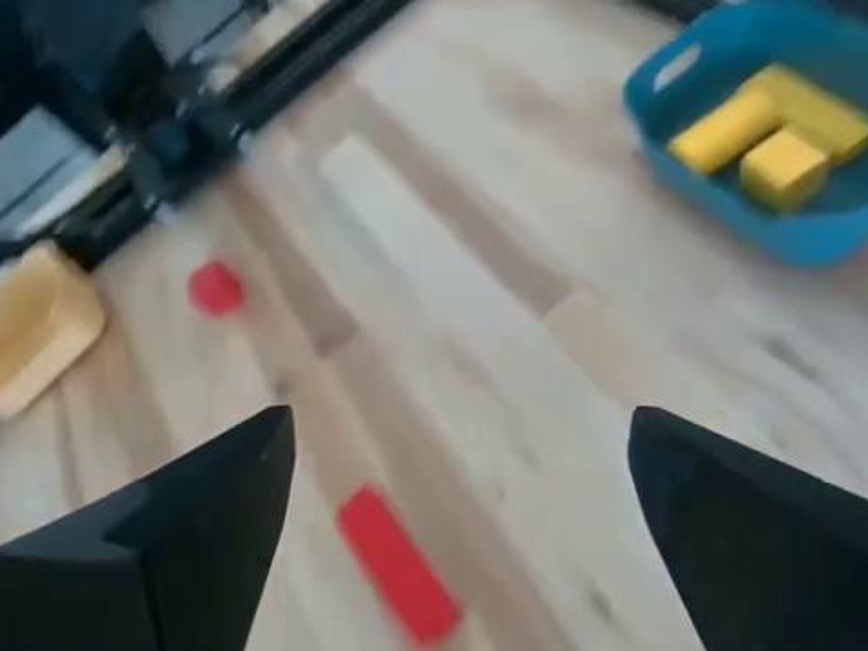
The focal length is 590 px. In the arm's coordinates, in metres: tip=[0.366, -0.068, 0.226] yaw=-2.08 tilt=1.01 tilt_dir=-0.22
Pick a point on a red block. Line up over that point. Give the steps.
Red block: at (408, 586)
Where the gripper would land: (632, 612)
Error right in the image ≈ -0.111 m
Error up in the image ≈ 0.019 m
Image right, in the arm's axes = (cos(yaw), sin(yaw)) = (cos(-2.08), sin(-2.08)) = (-0.487, -0.873)
Image up, in the arm's axes = (-sin(yaw), cos(yaw)) = (0.873, -0.487)
Move = error right · image right + error up · image up = -0.111 · (-0.487, -0.873) + 0.019 · (0.873, -0.487) = (0.071, 0.088) m
Target = tip + move = (0.366, -0.068) + (0.071, 0.088) = (0.437, 0.020) m
Length of the move = √(0.071² + 0.088²) = 0.113 m
Lined up to begin with (within 0.02 m)? 0.113 ≥ 0.02, so no
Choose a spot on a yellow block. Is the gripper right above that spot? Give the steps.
Yellow block: at (786, 163)
Where the gripper would land: (632, 612)
Error right in the image ≈ 0.130 m
Error up in the image ≈ 0.211 m
Image right, in the arm's axes = (cos(yaw), sin(yaw)) = (cos(-2.08), sin(-2.08)) = (-0.487, -0.873)
Image up, in the arm's axes = (-sin(yaw), cos(yaw)) = (0.873, -0.487)
Move = error right · image right + error up · image up = 0.130 · (-0.487, -0.873) + 0.211 · (0.873, -0.487) = (0.121, -0.216) m
Target = tip + move = (0.366, -0.068) + (0.121, -0.216) = (0.487, -0.284) m
Length of the move = √(0.121² + (-0.216)²) = 0.248 m
Lined up (within 0.02 m)? 0.248 ≥ 0.02, so no
